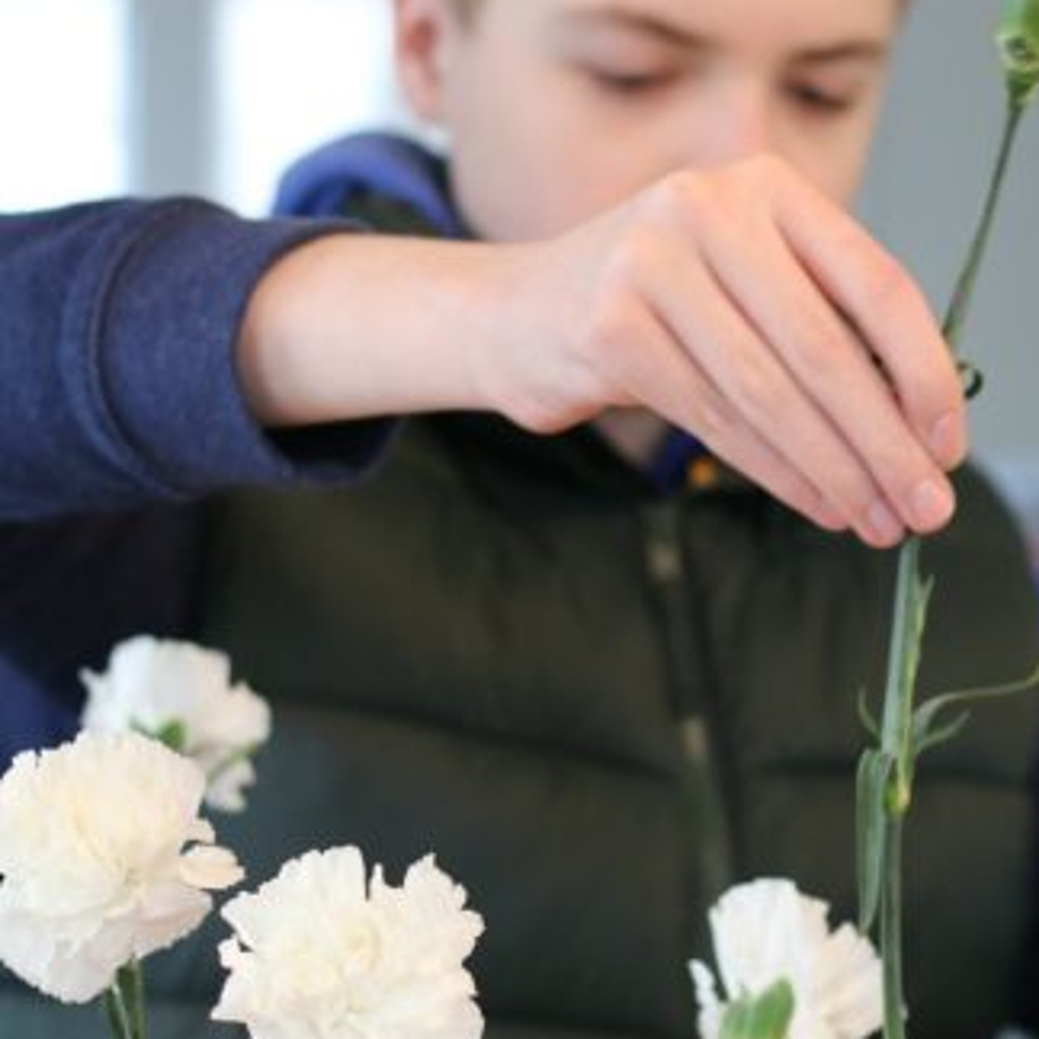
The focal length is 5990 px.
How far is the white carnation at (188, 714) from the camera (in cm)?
138.4
